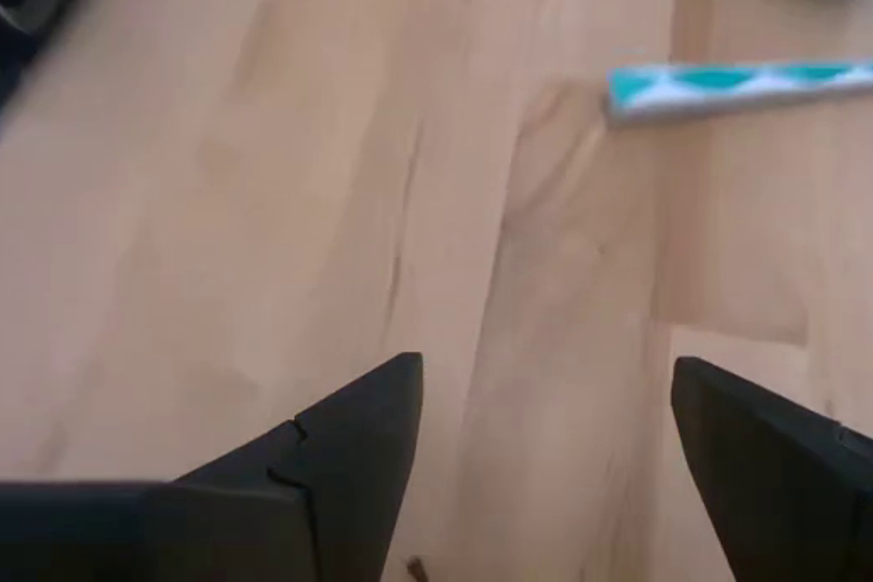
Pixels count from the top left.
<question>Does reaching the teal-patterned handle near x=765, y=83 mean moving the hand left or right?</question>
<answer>Right.</answer>
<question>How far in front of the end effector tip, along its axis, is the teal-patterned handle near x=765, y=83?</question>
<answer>Approx. 9.2 centimeters.</answer>
